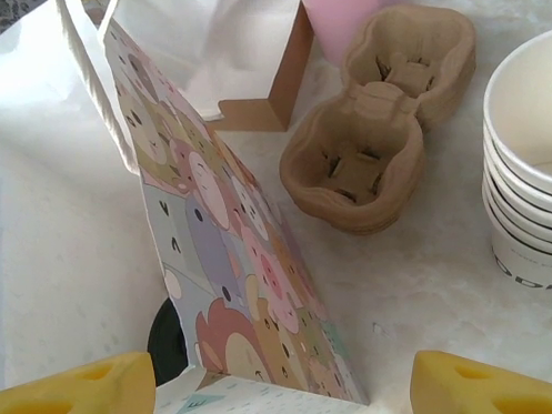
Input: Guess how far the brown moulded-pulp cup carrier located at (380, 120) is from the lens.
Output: about 35.6 cm
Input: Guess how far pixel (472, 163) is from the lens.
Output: about 38.9 cm
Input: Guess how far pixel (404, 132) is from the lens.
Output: about 34.7 cm
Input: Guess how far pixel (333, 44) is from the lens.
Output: about 46.5 cm
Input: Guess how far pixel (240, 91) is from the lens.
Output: about 46.3 cm
